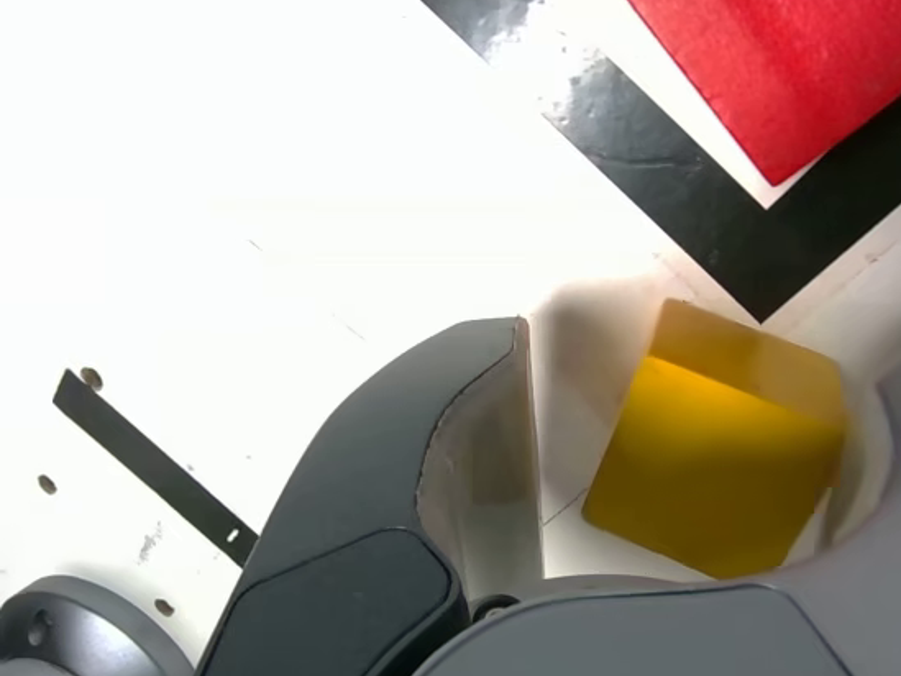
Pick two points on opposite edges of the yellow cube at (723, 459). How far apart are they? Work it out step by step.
Actual span ~ 5.4 cm
Edges: (682, 564), (772, 336)
Span in the image = sqrt((772 - 682)**2 + (564 - 336)**2) = 245 px
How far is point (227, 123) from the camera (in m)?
0.168
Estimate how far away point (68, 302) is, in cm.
21.0
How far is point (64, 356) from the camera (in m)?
0.220
